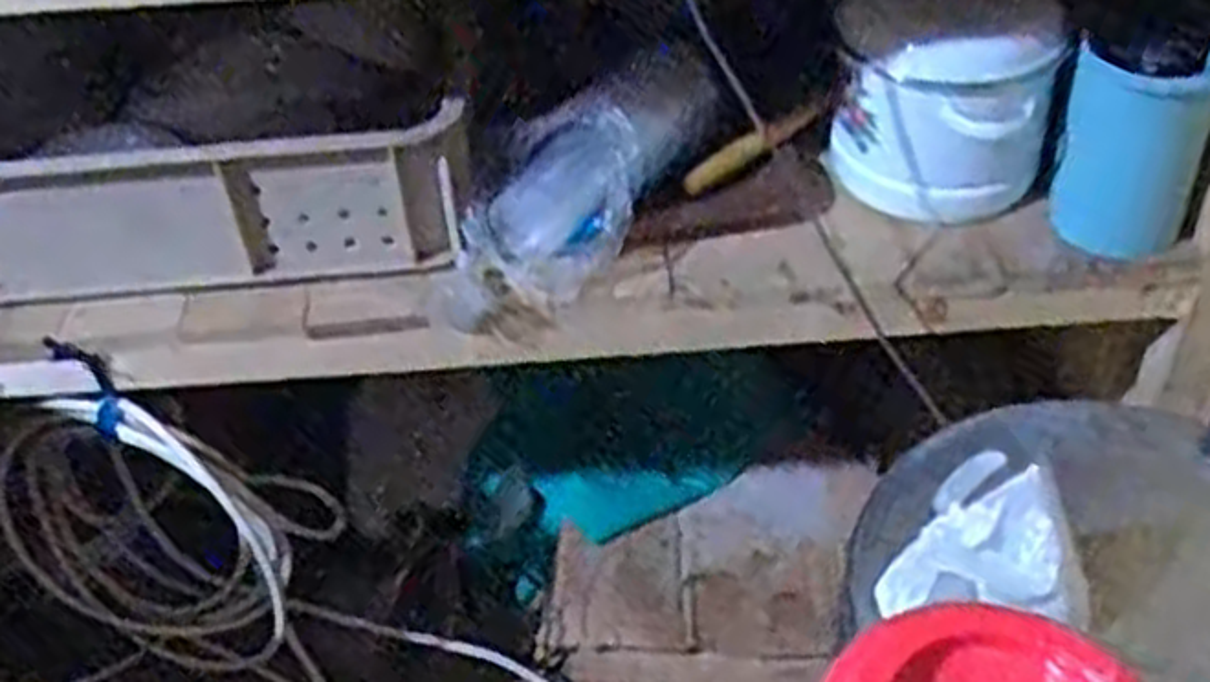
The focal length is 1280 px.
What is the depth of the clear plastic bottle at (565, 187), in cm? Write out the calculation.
Edges: (680, 41), (455, 329)
Actual size ~ 31.2 cm
Size in the image = sqrt((680 - 455)**2 + (329 - 41)**2) = 365 px
Distance from the camera = focal length * actual size / size in the image = 1280 * 31.2 / 365 = 109.4 cm
